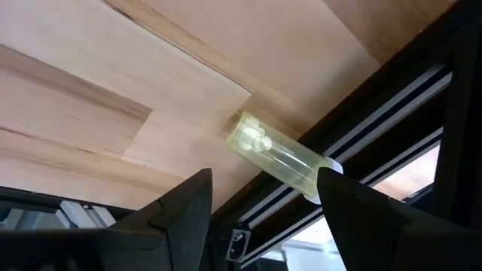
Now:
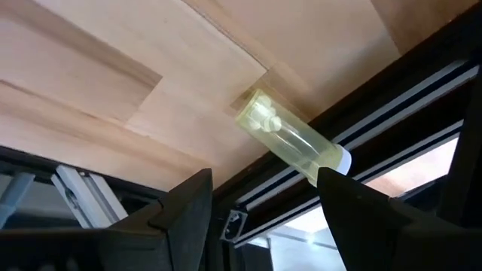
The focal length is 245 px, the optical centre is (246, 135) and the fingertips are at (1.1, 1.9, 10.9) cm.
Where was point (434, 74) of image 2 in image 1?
[412, 83]
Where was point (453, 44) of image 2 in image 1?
[426, 53]
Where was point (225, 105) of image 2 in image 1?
[217, 129]
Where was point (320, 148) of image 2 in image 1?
[312, 163]
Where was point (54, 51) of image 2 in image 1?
[47, 96]
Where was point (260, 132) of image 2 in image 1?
[251, 153]
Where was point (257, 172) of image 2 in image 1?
[255, 190]
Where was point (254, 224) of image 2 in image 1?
[259, 242]
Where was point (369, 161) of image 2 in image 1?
[361, 172]
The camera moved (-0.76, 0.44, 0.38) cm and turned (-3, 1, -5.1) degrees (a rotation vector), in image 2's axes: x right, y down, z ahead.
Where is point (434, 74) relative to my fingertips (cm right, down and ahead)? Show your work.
In image 1: (412, 83)
Lens distortion: small
Without the rotation = (412, 83) rotated by (3, -1, 5.1) degrees = (412, 85)
Parallax in x = 412 - 434 = -22 px
Pixels from centre = 412 - 246 = 166 px
Depth = (focal length * move right - pixels from centre * move ahead) / parallax = (245 * (-0.76) - 166 * 0.38) / (-22) = (-186.2 - 63.08) / (-22) = -249.28 / (-22) = 11.3 cm
Right of the camera ≈ 8.8 cm
Down from the camera ≈ -2.9 cm
Offset = (right, down, depth) - fingertips = (8.8, -2.9, 11.3) - (1.1, 1.9, 10.9) = (7.7, -4.8, 0.4) cm
Is that point where the fingertips would close? no
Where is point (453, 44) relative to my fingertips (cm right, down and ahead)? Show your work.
In image 1: (426, 53)
Lens distortion: small
Without the rotation = (426, 53) rotated by (3, -1, 5.1) degrees = (430, 56)
Parallax in x = 430 - 453 = -23 px
Pixels from centre = 430 - 246 = 184 px
Depth = (focal length * move right - pixels from centre * move ahead) / parallax = (245 * (-0.76) - 184 * 0.38) / (-23) = (-186.2 - 69.92) / (-23) = -256.12 / (-23) = 11.1 cm
Right of the camera = (x - centre x) * depth / focal length = (453 - 246) * 11.1 / 245 = 9.4 cm
Down from the camera = (y - centre y) * depth / focal length = (44 - 135) * 11.1 / 245 = -4.1 cm
Offset = (right, down, depth) - fingertips = (9.4, -4.1, 11.1) - (1.1, 1.9, 10.9) = (8.3, -6.0, 0.2) cm
Is that point where the fingertips would close? no
